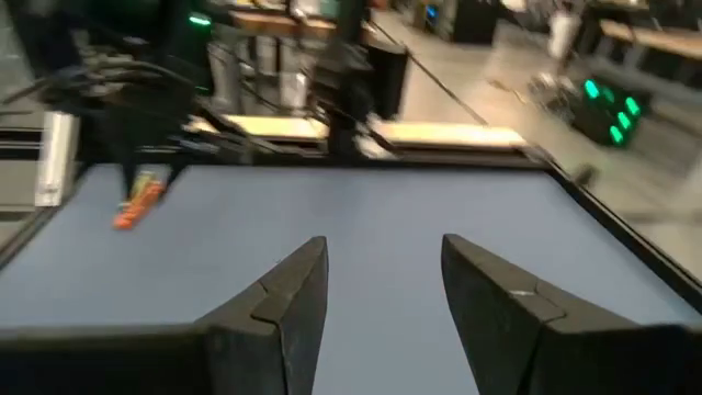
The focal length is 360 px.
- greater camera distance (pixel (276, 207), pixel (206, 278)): Pixel (276, 207)
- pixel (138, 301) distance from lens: 12.9 inches
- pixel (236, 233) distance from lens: 16.4 inches
